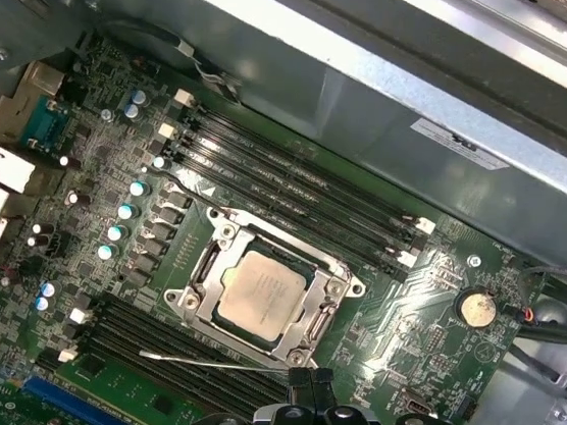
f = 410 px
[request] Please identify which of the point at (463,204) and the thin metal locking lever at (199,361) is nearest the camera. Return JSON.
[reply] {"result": "point at (463,204)"}
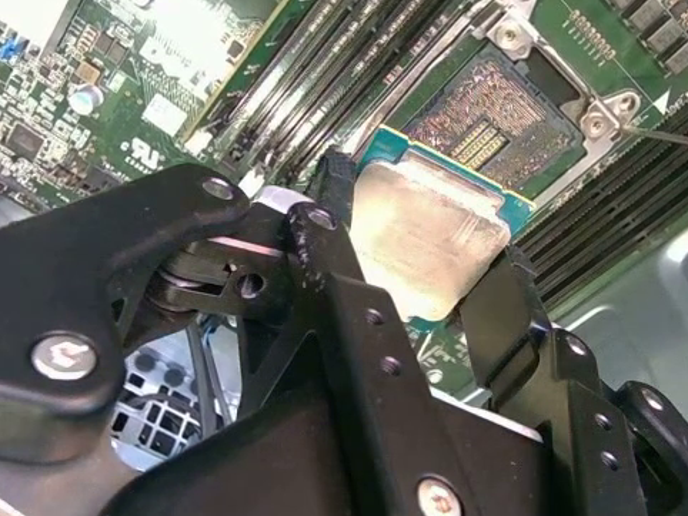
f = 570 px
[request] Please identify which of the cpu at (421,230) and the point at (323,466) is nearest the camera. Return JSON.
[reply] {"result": "point at (323,466)"}
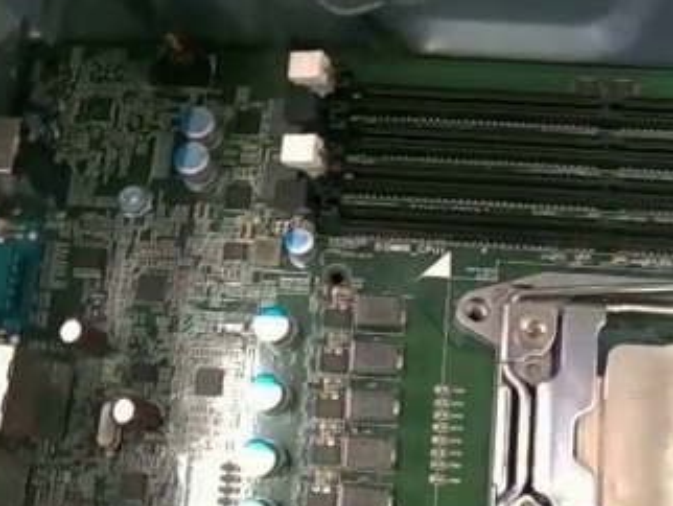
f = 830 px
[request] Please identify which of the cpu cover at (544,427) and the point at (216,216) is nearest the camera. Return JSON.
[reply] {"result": "cpu cover at (544,427)"}
